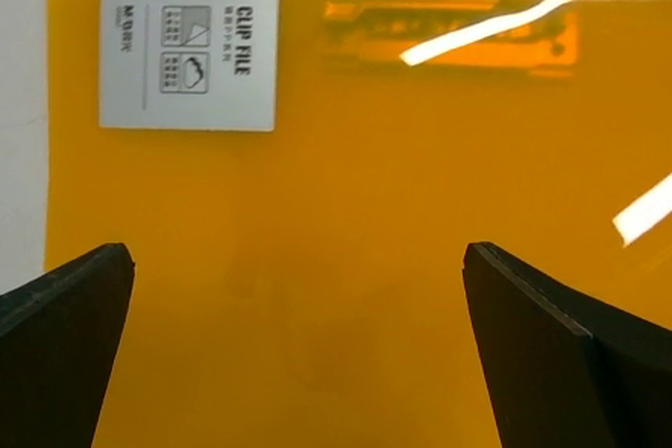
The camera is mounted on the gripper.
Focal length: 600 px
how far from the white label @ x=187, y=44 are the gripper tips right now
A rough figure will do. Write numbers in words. Twelve centimetres
